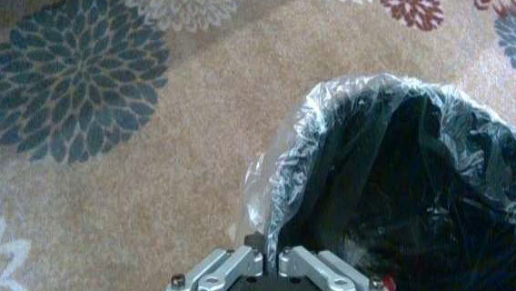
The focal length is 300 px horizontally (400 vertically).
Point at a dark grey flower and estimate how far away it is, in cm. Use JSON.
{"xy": [73, 82], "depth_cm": 61.6}
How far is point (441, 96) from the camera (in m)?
0.212
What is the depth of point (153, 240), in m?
0.506
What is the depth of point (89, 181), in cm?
53.4
